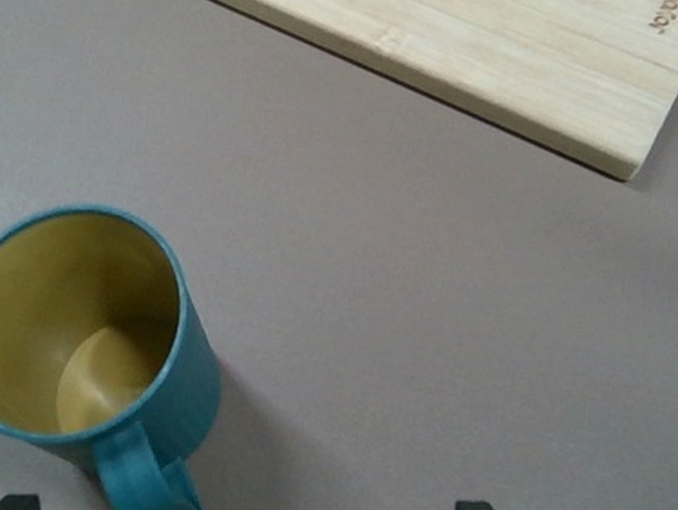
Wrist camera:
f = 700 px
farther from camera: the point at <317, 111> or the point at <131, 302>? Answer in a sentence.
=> The point at <317, 111> is more distant.
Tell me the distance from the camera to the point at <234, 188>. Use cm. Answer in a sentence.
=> The point at <234, 188> sits about 35.7 centimetres away.
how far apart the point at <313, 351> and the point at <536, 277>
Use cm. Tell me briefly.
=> ~11.0 centimetres
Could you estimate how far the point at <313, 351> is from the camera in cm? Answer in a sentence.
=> The depth is 31.7 centimetres.
